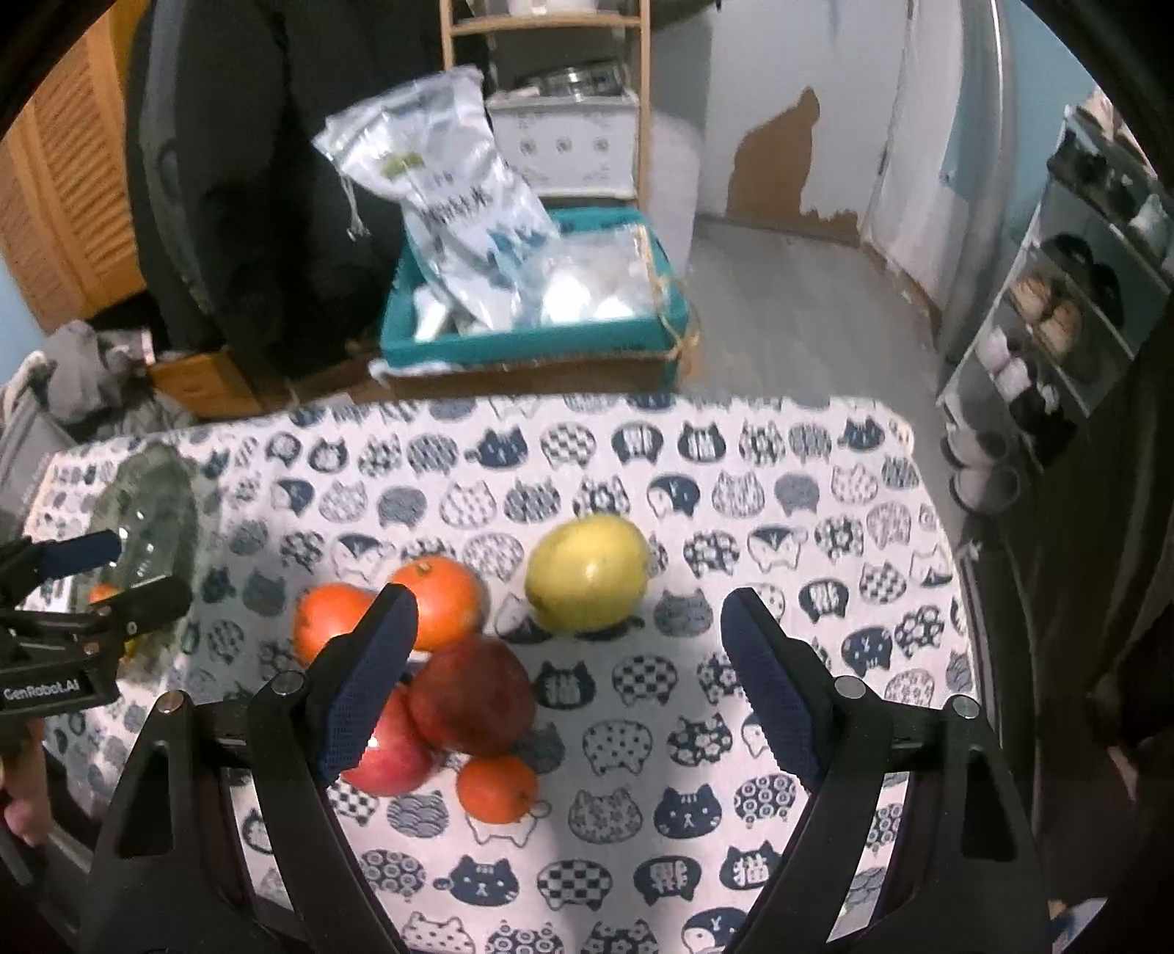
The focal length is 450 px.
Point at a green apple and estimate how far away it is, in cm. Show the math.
Position in the image: (588, 573)
Endpoints: (525, 593), (651, 555)
Size in pixels = √((651 − 525)² + (593 − 555)²) = 132 px
Real size ≈ 7.8 cm
Distance = focal length × real size ÷ size in pixels = 450 × 7.8 ÷ 132 = 26.6 cm
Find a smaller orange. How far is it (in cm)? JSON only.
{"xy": [497, 787], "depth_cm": 19.6}
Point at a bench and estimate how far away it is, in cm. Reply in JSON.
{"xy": [808, 470], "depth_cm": 33.2}
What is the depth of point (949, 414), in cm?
86.6
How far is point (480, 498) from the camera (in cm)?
33.8
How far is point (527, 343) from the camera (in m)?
0.477
